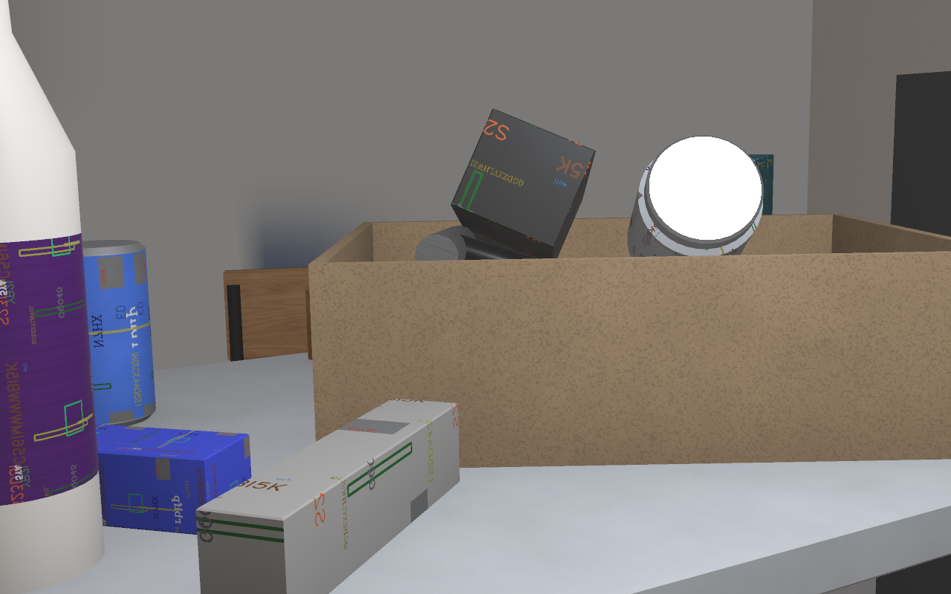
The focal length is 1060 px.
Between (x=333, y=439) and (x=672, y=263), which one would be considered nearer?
(x=333, y=439)

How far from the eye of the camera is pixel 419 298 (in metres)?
0.599

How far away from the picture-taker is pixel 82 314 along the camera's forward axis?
0.471 m

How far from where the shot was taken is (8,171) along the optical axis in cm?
43.1

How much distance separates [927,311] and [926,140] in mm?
753

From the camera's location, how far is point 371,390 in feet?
1.992

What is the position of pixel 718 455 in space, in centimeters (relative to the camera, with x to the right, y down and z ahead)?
(14.0, 9.2, 61.3)

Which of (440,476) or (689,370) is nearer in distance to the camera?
(440,476)

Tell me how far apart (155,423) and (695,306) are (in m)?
0.372

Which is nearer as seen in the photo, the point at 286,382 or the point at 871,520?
the point at 871,520

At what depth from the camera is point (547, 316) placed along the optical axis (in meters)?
0.601

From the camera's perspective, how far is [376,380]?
1.990 feet

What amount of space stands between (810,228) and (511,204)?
0.350m

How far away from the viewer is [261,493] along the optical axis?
43.8cm

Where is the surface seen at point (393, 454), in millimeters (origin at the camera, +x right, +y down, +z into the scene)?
(-39, 75, 503)

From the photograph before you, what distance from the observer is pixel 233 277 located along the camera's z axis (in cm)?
227.8

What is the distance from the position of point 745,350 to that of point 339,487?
0.265 metres
